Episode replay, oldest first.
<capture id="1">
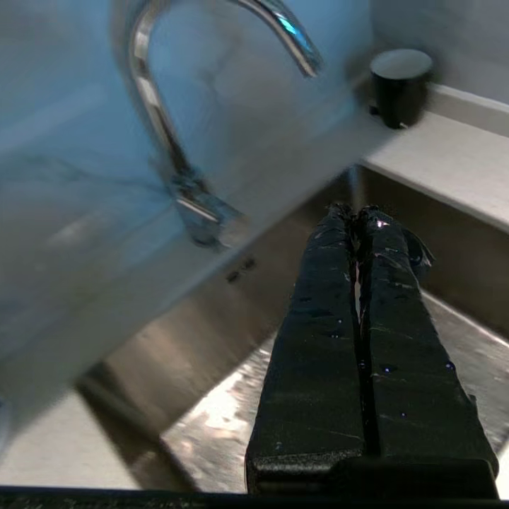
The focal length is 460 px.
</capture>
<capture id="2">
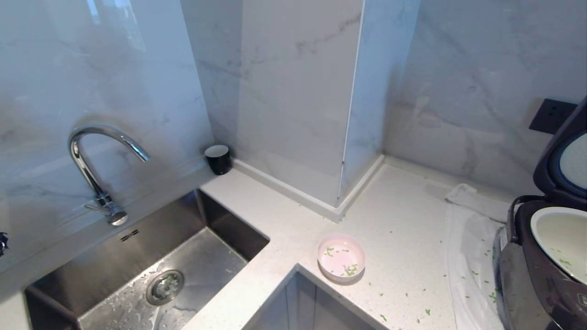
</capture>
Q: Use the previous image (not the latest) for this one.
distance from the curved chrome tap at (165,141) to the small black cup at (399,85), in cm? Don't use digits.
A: thirty-five centimetres
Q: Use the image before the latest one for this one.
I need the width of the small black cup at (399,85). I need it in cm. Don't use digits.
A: eight centimetres
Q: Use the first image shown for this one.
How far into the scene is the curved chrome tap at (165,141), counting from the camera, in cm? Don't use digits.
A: fifty-five centimetres
